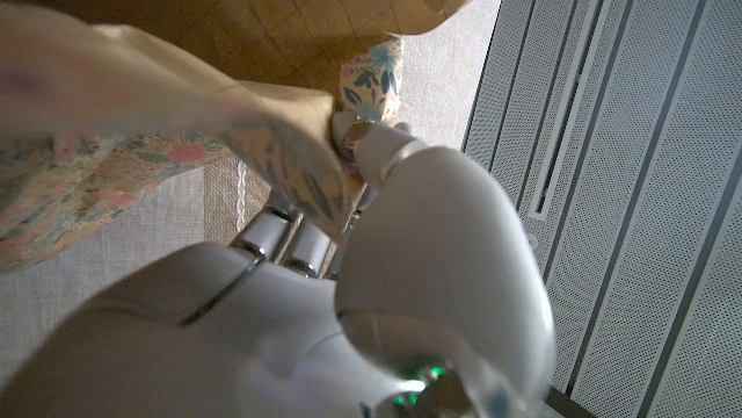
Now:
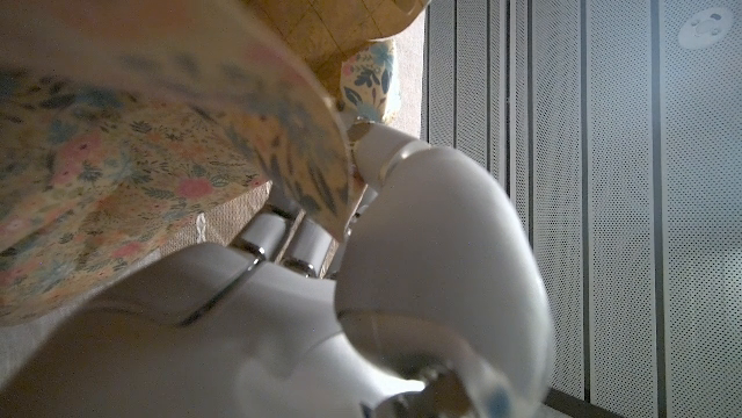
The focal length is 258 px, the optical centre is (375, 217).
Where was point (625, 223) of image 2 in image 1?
[667, 244]
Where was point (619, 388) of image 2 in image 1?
[603, 394]
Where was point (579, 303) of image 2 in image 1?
[588, 309]
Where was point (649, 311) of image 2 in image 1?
[660, 335]
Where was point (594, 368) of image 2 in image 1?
[583, 370]
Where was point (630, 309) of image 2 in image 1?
[640, 328]
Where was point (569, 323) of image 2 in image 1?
[572, 324]
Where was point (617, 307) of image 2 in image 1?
[627, 322]
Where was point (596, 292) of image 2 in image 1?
[610, 303]
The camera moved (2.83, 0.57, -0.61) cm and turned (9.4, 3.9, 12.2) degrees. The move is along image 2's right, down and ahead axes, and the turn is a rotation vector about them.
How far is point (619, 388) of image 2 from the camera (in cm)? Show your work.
Same point in image 1: (603, 394)
Lens distortion: small, but non-square pixels can throw off triangulation
Depth by eye: about 90.8 cm
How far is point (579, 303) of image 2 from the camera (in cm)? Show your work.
Same point in image 1: (588, 309)
Lens distortion: small, but non-square pixels can throw off triangulation
Depth by eye: about 100.6 cm
